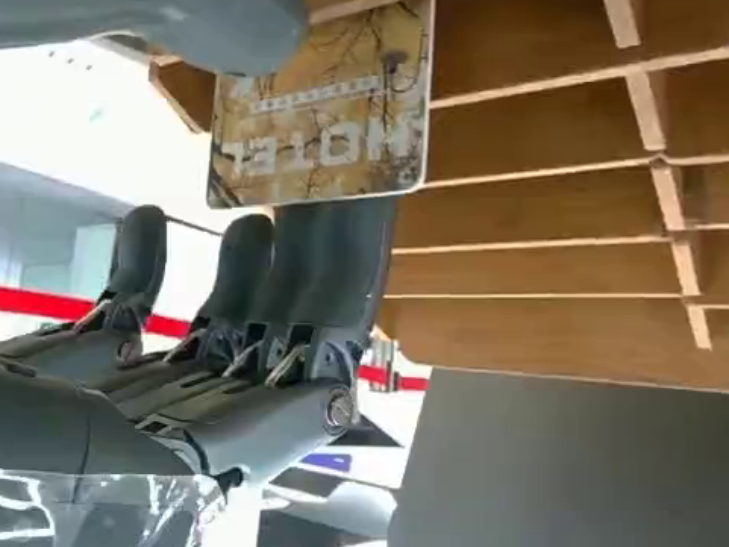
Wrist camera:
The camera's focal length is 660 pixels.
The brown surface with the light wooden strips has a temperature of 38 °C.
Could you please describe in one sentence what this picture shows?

A dark grey robotic hand is next to a shiny rectangular card with pale lettering, with a brown surface crossed by light wooden strips on the right.

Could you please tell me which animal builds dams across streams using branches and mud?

The beaver

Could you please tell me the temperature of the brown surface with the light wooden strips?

38 °C

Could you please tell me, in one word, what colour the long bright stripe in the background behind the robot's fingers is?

Red

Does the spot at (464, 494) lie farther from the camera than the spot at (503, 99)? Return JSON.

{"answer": true}

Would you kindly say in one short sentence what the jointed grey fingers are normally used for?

They are normally used for grasping and holding objects.

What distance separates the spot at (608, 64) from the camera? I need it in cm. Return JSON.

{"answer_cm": 12.1}

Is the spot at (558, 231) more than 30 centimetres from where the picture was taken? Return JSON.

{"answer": false}

